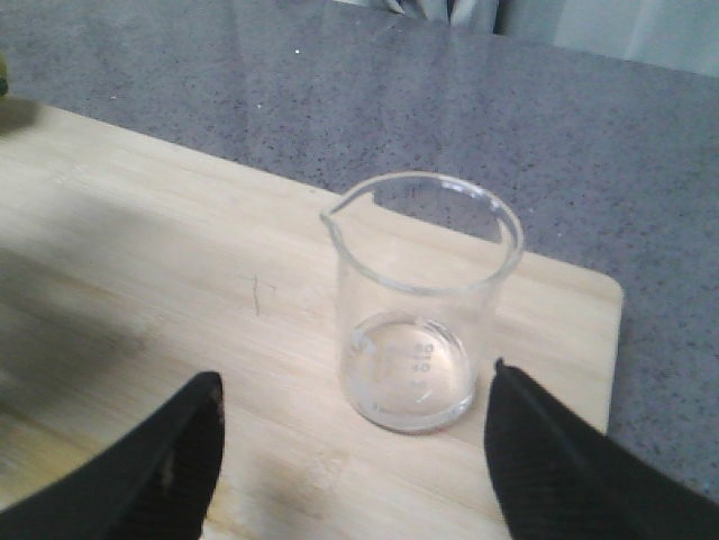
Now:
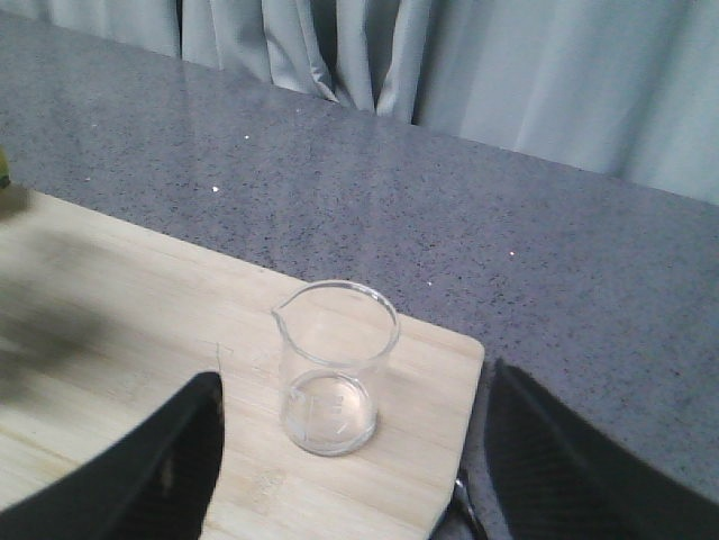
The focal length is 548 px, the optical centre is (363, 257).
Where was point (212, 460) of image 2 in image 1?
on the gripper
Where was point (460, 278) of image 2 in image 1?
[571, 203]
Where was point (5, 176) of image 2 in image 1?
[1, 80]
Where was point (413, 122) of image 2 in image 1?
[497, 31]
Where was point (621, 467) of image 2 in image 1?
on the gripper
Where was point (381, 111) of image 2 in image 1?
[457, 21]
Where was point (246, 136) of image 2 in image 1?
[297, 51]
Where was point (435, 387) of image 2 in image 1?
[557, 339]
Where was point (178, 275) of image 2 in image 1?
[208, 196]
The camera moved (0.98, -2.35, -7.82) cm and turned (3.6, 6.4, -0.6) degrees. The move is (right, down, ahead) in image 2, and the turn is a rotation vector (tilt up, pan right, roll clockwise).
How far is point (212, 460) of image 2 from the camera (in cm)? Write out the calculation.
In image 1: it moves with the camera, so can't triangulate
Depth by eye ≈ 10.5 cm
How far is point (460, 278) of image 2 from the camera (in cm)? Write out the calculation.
In image 1: (571, 203)
Lens distortion: small
With the camera's turn undone = (571, 203) rotated by (-3.6, -6.4, 0.6) degrees = (503, 241)
Parallax in x = 503 − 460 = 43 px
Pixels from centre = 503 − 363 = 140 px
Depth = (focal length × move right − pixels from centre × move ahead) ÷ parallax = (548 × 0.98 − 140 × (-7.82)) ÷ 43 = (537.04 − (-1094.8)) ÷ 43 = 1631.84 ÷ 43 = 37.9 cm
